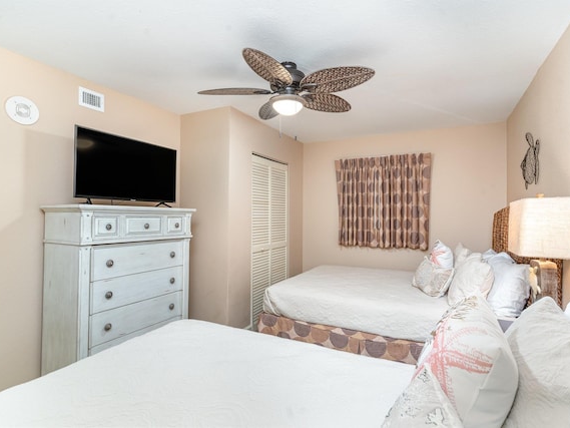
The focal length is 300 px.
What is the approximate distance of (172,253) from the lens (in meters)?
2.65

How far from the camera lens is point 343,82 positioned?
1.80 meters

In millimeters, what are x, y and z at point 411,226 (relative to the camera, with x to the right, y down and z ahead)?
(1635, 155, 3776)

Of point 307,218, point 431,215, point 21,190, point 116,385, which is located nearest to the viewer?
point 116,385

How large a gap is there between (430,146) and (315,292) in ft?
8.15

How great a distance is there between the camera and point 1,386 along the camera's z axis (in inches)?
81.5

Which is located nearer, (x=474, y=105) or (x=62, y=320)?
(x=62, y=320)

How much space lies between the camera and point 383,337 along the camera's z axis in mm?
2208

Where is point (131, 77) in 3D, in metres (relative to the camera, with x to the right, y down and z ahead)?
(-1.24, -1.11, 2.46)

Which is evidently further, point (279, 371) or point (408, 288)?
point (408, 288)

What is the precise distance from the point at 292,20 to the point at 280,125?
2.02 metres

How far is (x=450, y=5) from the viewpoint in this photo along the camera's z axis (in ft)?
5.02

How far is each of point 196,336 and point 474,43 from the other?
242cm

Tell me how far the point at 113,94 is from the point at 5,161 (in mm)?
1031

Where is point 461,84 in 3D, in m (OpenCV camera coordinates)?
(1.49, -1.09, 2.45)

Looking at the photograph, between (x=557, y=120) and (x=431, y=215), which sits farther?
(x=431, y=215)

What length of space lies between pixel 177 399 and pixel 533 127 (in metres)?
2.95

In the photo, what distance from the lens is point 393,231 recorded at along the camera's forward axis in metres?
3.87

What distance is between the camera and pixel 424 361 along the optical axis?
3.00 feet

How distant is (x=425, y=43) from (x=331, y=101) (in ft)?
2.24

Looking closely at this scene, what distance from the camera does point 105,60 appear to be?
2.20 meters

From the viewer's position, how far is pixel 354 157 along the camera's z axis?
4.19 m

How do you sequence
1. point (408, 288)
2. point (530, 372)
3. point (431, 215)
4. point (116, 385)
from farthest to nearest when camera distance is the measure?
point (431, 215)
point (408, 288)
point (116, 385)
point (530, 372)
